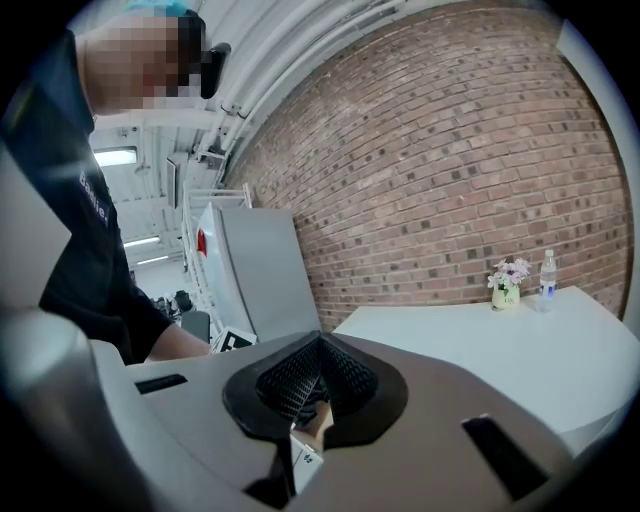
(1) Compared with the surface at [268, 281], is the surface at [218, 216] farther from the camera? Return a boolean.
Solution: false
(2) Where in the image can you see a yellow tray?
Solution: not visible
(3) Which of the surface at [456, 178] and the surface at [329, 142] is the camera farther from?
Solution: surface at [329, 142]
